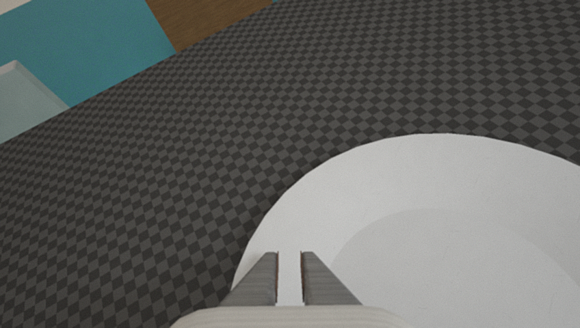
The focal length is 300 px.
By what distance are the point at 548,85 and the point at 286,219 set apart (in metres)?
0.237

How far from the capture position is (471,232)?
0.627 feet

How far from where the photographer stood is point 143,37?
211.1cm

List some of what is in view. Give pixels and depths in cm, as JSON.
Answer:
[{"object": "plate", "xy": [436, 231], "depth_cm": 19.6}]

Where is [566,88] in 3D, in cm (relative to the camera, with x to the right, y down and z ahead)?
(21.9, -6.0, 24.1)

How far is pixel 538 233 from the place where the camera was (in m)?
0.180

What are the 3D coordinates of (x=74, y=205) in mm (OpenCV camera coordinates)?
(-210, 40, 296)

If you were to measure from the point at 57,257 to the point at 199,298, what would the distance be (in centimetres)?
14.8

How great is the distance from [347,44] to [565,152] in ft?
0.731

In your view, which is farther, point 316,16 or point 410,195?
point 316,16

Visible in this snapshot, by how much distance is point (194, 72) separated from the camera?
38.3 cm

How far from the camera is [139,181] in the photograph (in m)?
0.294

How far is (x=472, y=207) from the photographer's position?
19.9 cm

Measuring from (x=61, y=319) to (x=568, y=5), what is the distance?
20.50 inches

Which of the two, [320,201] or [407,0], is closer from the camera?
[320,201]

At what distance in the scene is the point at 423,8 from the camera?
34.7 cm

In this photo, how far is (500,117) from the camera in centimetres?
24.0

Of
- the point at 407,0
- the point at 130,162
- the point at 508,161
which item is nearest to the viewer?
the point at 508,161
